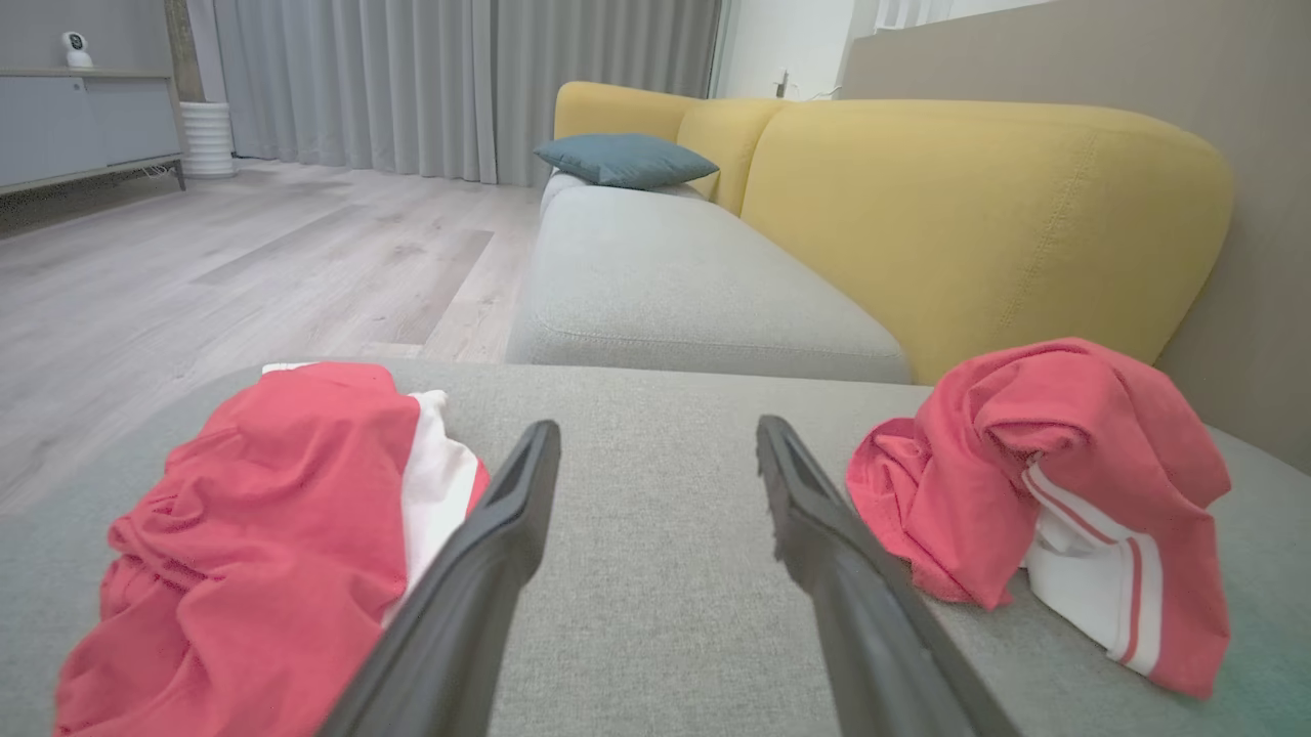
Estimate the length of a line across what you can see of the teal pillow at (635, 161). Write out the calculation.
True size ≈ 56.4 cm
Opposite edges: (546, 161), (709, 161)
Apparent size = 709 − 546 = 163 px
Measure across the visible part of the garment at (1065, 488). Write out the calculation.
True size ≈ 12.7 cm
Opposite edges: (1030, 578), (1118, 354)
Apparent size = √((1118 − 1030)² + (578 − 354)²) = 241 px
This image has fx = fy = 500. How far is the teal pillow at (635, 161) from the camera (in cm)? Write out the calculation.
Distance = focal length × true size / apparent size = 500 × 56.4 / 163 = 173.0 cm
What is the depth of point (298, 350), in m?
1.122
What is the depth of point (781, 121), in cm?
137.6
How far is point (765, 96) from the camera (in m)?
2.302
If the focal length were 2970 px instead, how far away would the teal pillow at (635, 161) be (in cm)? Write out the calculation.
Distance = focal length × true size / apparent size = 2970 × 56.4 / 163 = 1027.7 cm
